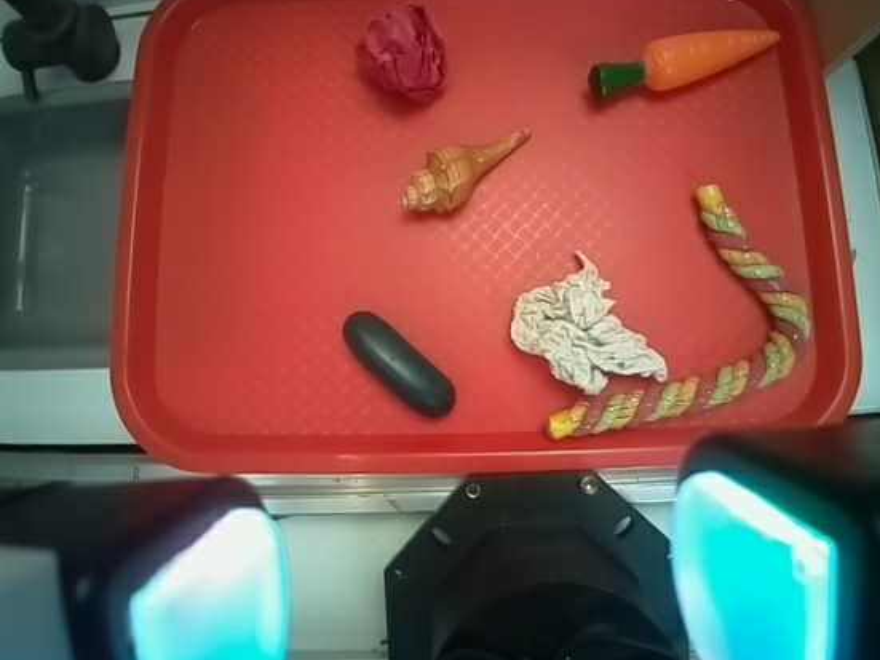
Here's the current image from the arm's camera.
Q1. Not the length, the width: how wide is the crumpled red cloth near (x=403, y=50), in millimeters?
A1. around 46 millimeters

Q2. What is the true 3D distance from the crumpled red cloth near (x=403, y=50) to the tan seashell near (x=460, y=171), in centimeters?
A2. around 7.0 centimeters

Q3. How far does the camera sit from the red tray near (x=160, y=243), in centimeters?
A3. around 29.1 centimeters

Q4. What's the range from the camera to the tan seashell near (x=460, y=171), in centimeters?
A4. around 27.7 centimeters

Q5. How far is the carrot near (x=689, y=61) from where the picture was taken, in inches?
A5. around 11.5 inches

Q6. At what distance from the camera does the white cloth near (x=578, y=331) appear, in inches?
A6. around 10.4 inches

